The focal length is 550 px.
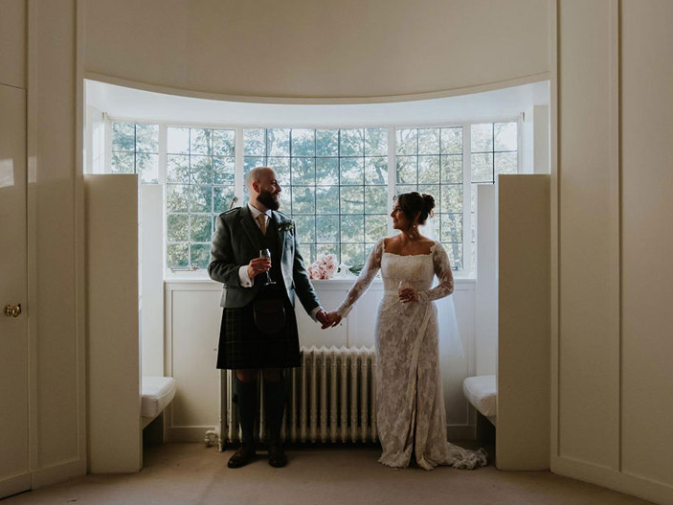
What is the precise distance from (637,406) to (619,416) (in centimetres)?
12

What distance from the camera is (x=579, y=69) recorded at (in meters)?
3.23

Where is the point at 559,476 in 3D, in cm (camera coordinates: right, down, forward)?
(131, 132, 326)

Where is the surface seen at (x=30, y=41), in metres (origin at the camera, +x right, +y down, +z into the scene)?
(-1.70, -1.17, 3.01)

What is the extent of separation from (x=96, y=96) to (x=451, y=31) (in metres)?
2.46

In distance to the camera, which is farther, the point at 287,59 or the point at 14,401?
the point at 287,59

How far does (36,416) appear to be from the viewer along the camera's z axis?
9.94 feet

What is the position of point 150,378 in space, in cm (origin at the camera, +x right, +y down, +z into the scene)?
(-131, 88, 383)

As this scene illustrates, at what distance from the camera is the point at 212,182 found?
14.4 ft

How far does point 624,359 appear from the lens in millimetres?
3007

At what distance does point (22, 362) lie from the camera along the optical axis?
2.97 metres

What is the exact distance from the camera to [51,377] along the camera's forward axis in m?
3.10

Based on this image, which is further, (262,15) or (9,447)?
(262,15)

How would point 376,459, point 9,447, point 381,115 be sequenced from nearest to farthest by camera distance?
1. point 9,447
2. point 376,459
3. point 381,115

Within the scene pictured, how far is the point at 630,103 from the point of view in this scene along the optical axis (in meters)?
2.98

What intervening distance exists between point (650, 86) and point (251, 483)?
304 centimetres

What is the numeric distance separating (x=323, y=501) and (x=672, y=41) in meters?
2.93

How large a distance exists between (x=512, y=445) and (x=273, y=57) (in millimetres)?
3019

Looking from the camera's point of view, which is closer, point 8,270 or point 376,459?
point 8,270

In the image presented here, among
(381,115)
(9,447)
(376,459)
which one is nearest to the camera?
(9,447)

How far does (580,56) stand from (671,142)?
77cm

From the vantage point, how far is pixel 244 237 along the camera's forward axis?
349 centimetres

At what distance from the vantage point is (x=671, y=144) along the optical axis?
2796 millimetres
